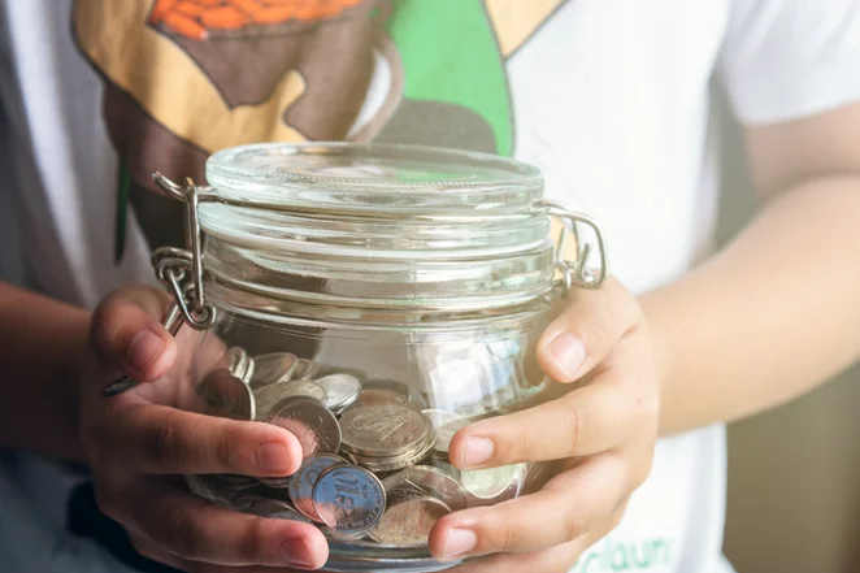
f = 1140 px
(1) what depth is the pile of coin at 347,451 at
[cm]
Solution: 29.3 centimetres
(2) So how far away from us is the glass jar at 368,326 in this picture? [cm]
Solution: 30.8 centimetres
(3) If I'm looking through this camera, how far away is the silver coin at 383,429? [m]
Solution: 0.295 metres
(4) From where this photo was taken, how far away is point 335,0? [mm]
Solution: 408 millimetres
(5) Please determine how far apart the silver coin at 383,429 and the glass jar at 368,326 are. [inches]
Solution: 1.2 inches
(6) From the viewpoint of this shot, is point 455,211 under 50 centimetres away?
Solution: yes
